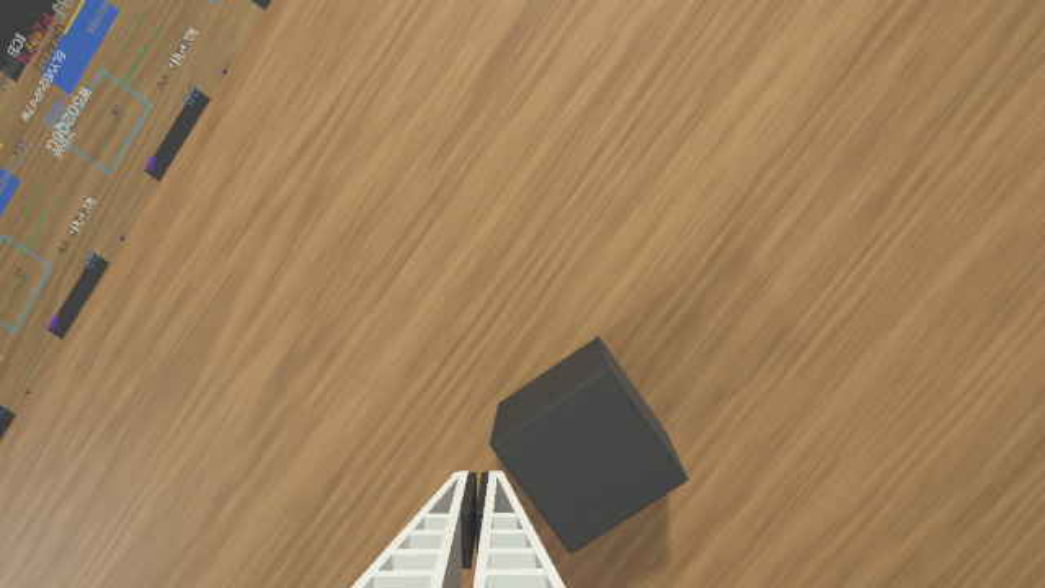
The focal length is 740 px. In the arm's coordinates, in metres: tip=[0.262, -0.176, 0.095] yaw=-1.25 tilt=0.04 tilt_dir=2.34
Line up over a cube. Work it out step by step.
Cube: pixel (585, 446)
Spot straight below the gripper: (504, 380)
Gap right in the image ≈ 0.025 m
Gap up in the image ≈ -0.008 m
Image right, in the arm's axes = (cos(yaw), sin(yaw)) = (cos(-1.25), sin(-1.25)) = (0.315, -0.949)
Image up, in the arm's axes = (-sin(yaw), cos(yaw)) = (0.949, 0.315)
Move = gap right × image right + gap up × image up = 0.025 × (0.315, -0.949) + (-0.008) × (0.949, 0.315) = (0.000, -0.026) m
Target = tip + move = (0.262, -0.176) + (0.000, -0.026) = (0.262, -0.202) m
Length of the move = √(0.000² + (-0.026)²) = 0.026 m
Lined up before the move (within 0.02 m)? 0.026 ≥ 0.02, so no
